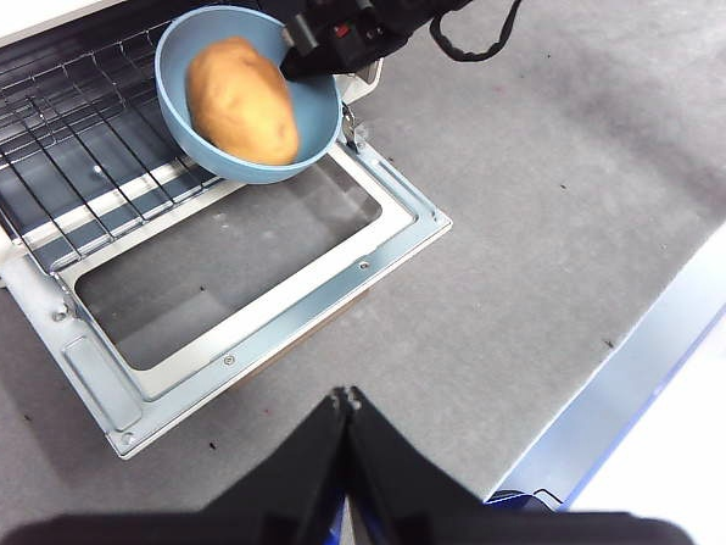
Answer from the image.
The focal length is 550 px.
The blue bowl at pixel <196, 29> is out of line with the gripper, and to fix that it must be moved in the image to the right.
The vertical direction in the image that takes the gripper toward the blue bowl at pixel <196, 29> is up.
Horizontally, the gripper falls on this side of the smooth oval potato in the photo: right
